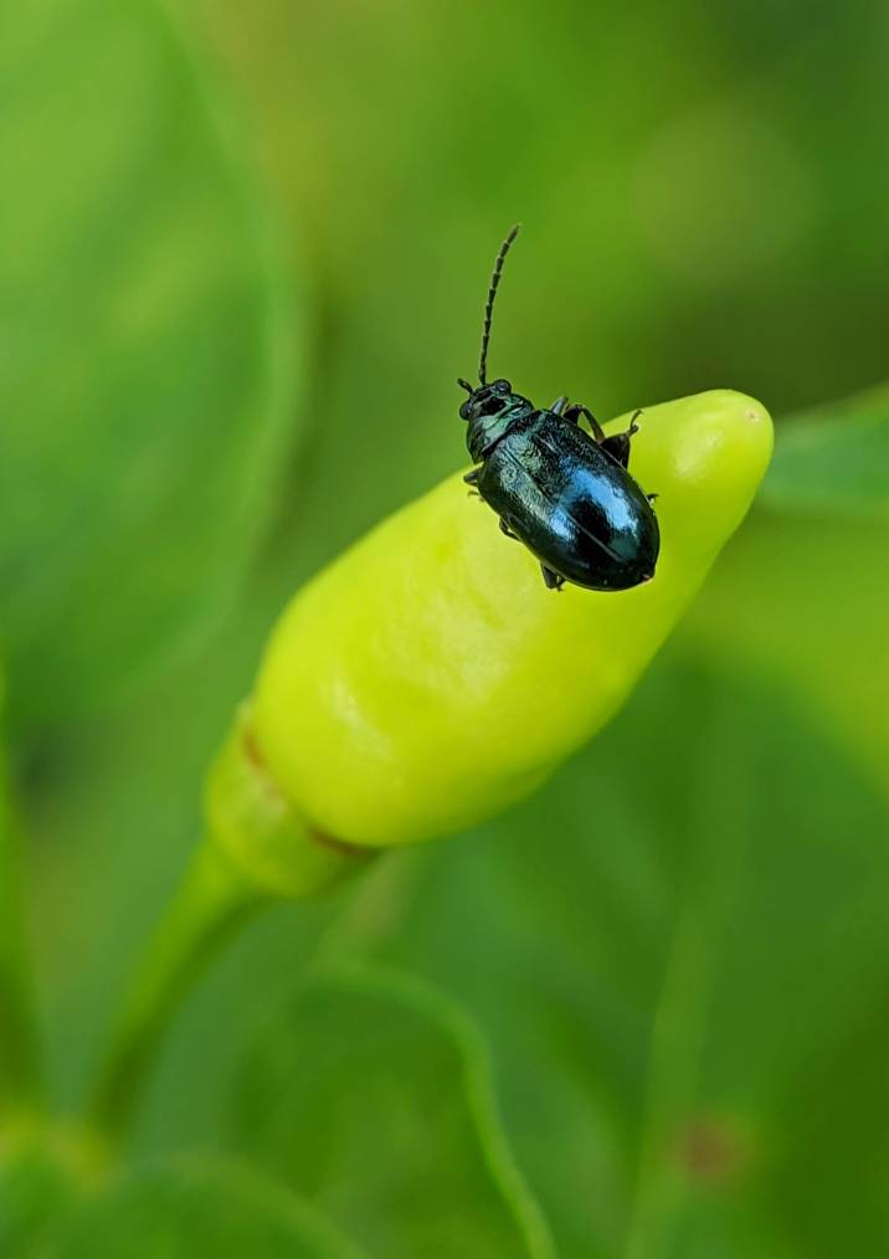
Tell me how long the yellow-green pepper pod is, end to end. Use inches.
0.6
Judging by the image, how wide do you think the yellow-green pepper pod is? Use inches.
0.3
